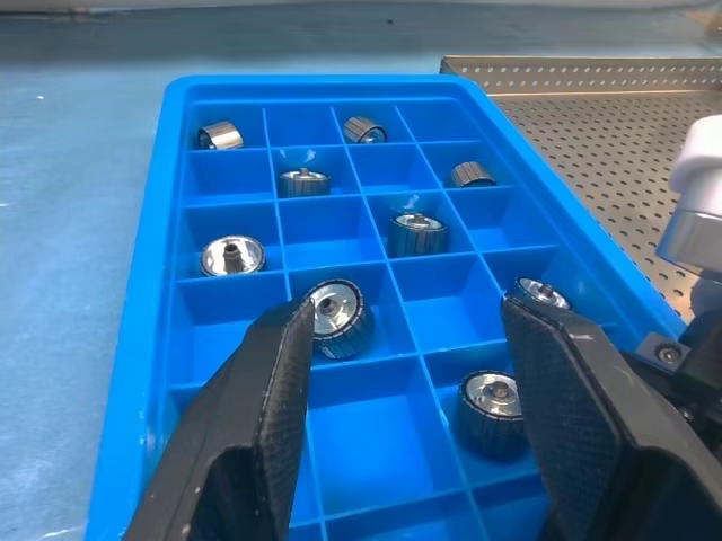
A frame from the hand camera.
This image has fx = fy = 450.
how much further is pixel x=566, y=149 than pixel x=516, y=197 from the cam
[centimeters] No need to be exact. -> 12
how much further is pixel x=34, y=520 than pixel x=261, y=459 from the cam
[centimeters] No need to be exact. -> 10
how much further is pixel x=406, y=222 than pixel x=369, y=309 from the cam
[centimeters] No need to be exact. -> 5
